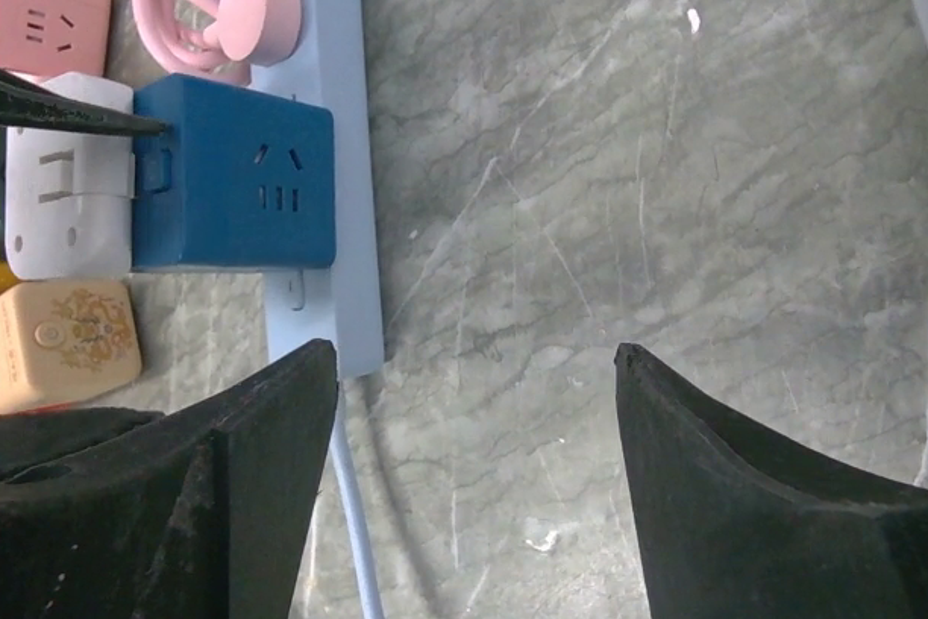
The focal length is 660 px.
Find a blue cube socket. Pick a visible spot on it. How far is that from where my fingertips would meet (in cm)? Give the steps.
Where the fingertips would meet: pixel (473, 353), depth ≈ 14.9 cm
Blue cube socket: pixel (234, 175), depth ≈ 21.0 cm
Ahead = object depth − fingertip depth = 21.0 − 14.9 = 6.1 cm
Right of the fingertips ≈ -7.9 cm
Down from the fingertips ≈ -4.9 cm
Total distance = √(ahead² + right² + down²) = √(6.1² + (-7.9)² + (-4.9)²) = 11.1 cm
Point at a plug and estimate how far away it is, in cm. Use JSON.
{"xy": [25, 6], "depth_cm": 32.9}
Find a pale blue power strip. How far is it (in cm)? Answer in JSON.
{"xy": [319, 302], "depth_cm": 25.0}
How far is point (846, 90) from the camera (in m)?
0.189
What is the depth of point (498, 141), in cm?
24.7
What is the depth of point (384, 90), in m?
0.273
